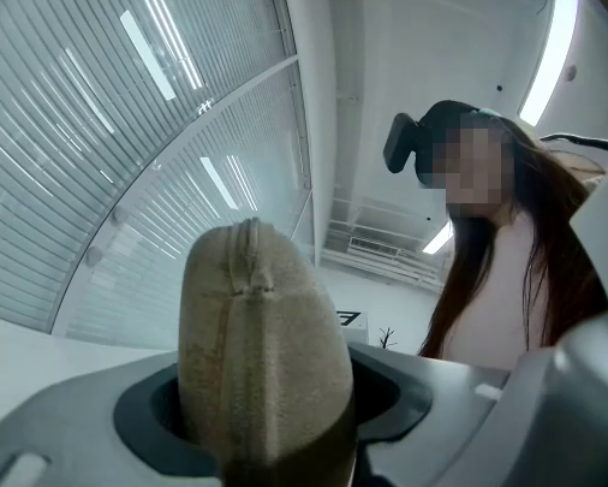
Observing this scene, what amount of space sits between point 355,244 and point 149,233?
348.6 centimetres

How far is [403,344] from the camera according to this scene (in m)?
2.841

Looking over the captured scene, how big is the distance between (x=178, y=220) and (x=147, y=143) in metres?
0.227

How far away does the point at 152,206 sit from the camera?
0.353 metres

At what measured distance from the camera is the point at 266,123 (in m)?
0.769

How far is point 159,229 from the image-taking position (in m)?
0.390

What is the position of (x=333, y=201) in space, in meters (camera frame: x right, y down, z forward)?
(0.508, -0.720, 3.109)

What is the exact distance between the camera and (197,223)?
1.738 ft

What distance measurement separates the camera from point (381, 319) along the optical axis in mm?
3084

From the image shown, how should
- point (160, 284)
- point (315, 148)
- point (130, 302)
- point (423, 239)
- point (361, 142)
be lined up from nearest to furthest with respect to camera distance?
point (130, 302)
point (160, 284)
point (315, 148)
point (361, 142)
point (423, 239)

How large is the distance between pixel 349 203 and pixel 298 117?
2.085 meters

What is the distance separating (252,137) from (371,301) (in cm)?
332.6

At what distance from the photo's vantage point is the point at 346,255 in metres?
3.495

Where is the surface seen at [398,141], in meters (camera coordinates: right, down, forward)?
(0.141, -0.150, 0.243)

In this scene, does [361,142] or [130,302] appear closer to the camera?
[130,302]

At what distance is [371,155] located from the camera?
7.043 ft

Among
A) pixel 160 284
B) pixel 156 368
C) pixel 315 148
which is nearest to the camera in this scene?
pixel 156 368

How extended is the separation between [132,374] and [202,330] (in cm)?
3.5

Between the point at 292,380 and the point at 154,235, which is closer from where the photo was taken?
the point at 292,380

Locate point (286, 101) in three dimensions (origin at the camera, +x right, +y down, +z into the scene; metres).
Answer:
(-0.073, -0.808, 0.897)

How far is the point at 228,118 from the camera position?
1.758 ft

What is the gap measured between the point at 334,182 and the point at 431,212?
1530 mm
